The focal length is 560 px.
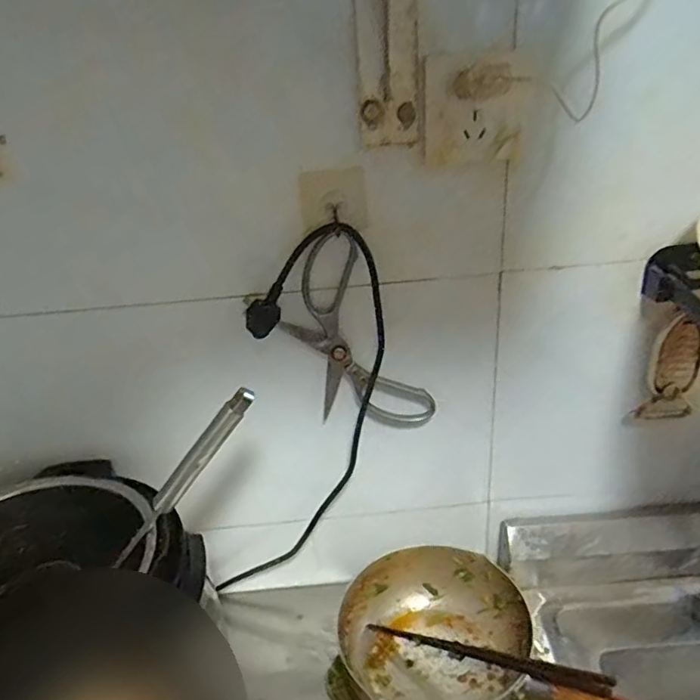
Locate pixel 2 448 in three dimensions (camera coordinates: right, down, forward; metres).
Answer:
(-0.372, 0.106, 0.597)

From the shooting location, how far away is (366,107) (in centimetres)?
46.4

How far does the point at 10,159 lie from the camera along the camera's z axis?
477 mm

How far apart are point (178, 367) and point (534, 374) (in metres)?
0.373

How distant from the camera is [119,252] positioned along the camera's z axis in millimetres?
521

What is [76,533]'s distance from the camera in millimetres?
562

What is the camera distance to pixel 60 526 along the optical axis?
1.836 feet

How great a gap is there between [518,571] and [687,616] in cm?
19.2

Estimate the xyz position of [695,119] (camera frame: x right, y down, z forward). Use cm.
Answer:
(28.1, -18.8, 45.3)

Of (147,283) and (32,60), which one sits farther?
(147,283)

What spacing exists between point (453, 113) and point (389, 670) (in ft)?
1.854

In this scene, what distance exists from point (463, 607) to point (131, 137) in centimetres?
61.8

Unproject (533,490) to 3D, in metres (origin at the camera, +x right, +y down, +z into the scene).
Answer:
(0.224, 0.171, 0.681)

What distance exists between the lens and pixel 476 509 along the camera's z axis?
0.685 metres

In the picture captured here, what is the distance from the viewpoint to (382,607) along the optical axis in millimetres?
667

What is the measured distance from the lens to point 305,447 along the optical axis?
621 millimetres

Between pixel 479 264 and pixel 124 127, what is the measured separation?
1.118 ft

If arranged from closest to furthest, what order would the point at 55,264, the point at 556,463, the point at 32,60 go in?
the point at 32,60 < the point at 55,264 < the point at 556,463

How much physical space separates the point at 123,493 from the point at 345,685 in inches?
11.73

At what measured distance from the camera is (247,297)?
0.534m

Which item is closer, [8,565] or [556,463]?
[8,565]

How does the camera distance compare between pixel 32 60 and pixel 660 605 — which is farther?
pixel 660 605

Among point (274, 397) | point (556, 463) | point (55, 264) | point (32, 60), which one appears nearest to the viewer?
point (32, 60)
